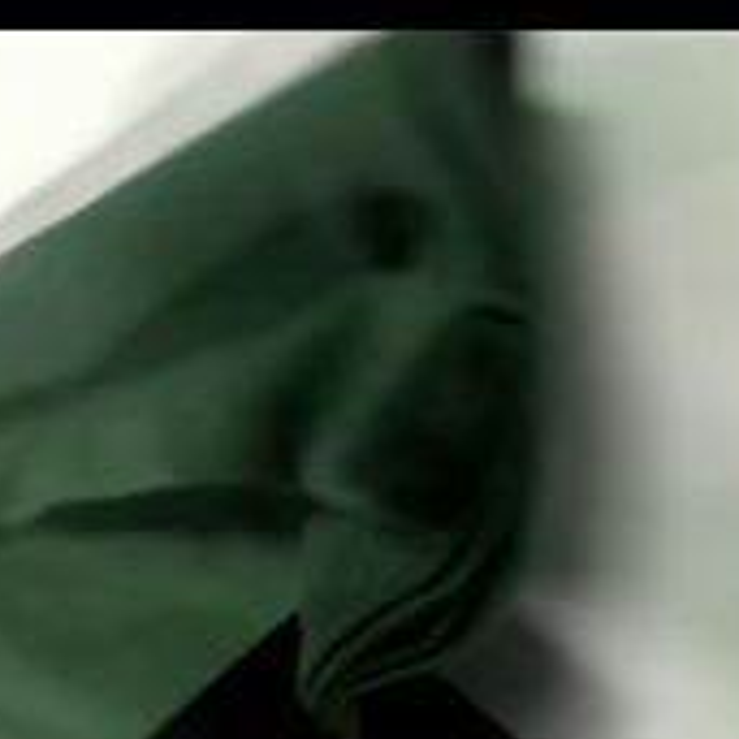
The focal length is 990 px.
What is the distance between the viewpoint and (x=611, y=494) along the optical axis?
0.517 feet

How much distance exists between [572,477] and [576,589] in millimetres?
21

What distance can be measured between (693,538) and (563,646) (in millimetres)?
36

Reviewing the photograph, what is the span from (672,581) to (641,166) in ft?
0.208

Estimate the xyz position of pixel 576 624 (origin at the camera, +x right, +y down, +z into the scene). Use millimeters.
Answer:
(36, 44, 170)

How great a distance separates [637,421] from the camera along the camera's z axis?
0.493 feet

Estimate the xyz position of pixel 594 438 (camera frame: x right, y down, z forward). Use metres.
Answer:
(0.035, 0.011, 0.156)

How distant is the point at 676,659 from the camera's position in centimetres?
15.9

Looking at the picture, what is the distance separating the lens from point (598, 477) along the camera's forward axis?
0.519ft

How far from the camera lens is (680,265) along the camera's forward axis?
0.456ft

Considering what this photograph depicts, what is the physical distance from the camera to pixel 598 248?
147 millimetres

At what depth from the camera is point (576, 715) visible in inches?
6.97

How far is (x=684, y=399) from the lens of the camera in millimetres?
144

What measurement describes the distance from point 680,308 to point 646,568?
0.142 feet

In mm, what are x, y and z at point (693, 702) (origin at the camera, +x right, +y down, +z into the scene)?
(52, 54, 160)

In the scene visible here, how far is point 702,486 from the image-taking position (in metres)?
0.147
